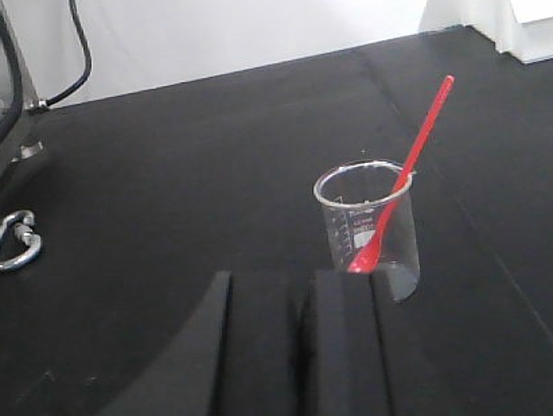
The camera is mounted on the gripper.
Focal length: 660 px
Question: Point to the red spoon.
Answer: [425, 129]

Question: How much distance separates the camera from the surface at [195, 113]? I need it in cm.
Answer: 77.8 centimeters

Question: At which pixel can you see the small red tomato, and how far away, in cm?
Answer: Not in frame

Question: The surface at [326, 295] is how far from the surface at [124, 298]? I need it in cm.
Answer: 38.5 centimeters

